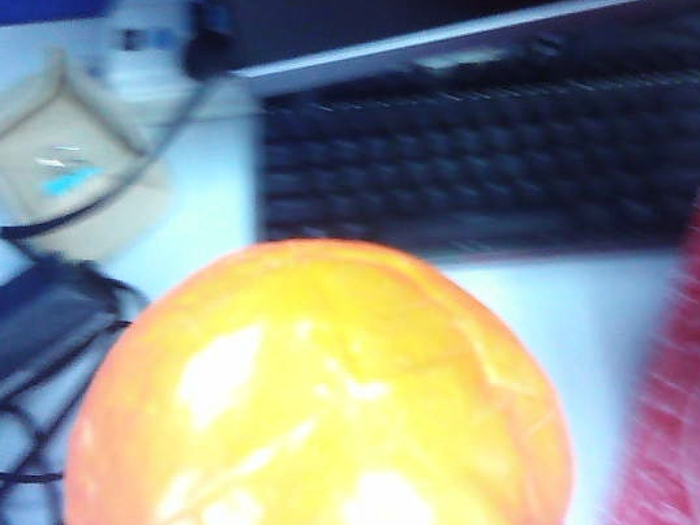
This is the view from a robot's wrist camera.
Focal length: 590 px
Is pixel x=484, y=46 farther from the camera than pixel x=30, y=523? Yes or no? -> no
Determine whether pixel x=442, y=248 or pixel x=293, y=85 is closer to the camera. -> pixel x=293, y=85
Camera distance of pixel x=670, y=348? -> 31.4 cm
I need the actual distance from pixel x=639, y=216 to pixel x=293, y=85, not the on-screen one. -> 21.9 cm
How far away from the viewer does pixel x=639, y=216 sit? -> 34.8 cm
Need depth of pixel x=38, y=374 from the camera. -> 35.8 cm
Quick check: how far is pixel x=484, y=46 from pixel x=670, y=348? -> 18.8 cm
